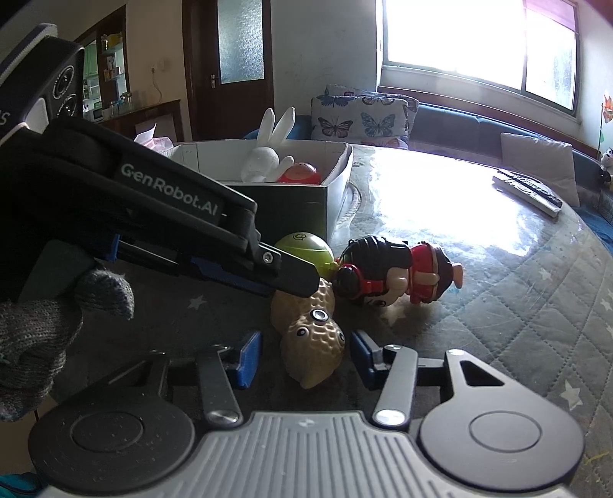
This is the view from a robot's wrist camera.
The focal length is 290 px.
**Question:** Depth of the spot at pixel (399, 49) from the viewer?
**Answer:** 75.7in

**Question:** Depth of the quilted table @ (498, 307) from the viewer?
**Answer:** 8.0in

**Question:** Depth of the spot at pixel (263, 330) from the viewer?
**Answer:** 7.7in

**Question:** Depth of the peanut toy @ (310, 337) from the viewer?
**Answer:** 4.9in

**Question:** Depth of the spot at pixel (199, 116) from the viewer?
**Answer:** 87.9in

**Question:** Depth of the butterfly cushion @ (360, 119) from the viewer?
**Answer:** 58.8in

